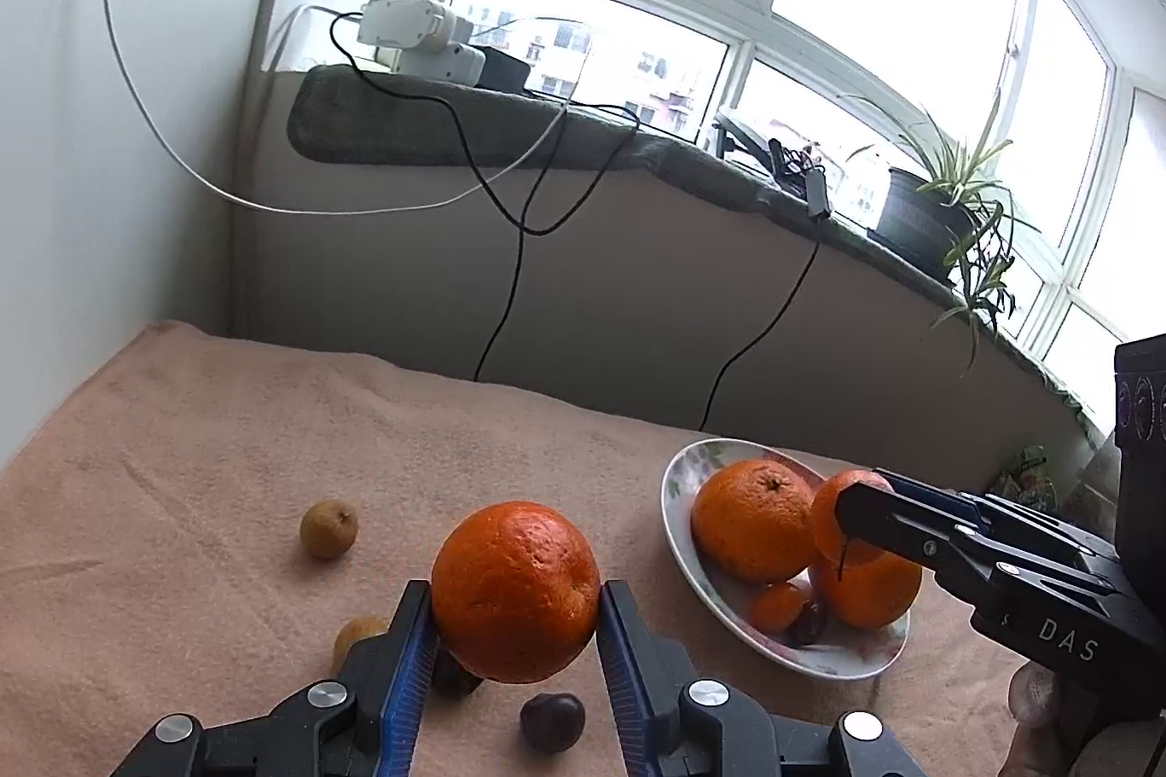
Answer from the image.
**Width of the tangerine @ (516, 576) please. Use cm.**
3.6 centimeters

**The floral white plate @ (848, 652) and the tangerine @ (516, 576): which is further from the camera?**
The floral white plate

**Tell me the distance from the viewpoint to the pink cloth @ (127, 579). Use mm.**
176 millimeters

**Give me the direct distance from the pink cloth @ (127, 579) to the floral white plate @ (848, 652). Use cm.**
34.9 centimeters

